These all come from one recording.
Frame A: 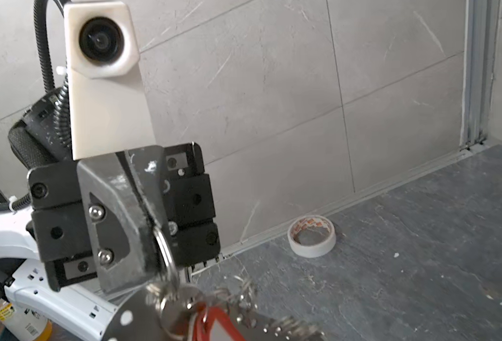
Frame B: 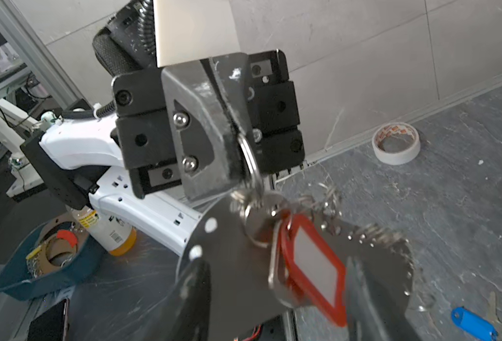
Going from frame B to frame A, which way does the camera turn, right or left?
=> Right.
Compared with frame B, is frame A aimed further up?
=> Yes.
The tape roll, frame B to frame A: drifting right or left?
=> Left.
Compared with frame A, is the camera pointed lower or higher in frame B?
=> Lower.
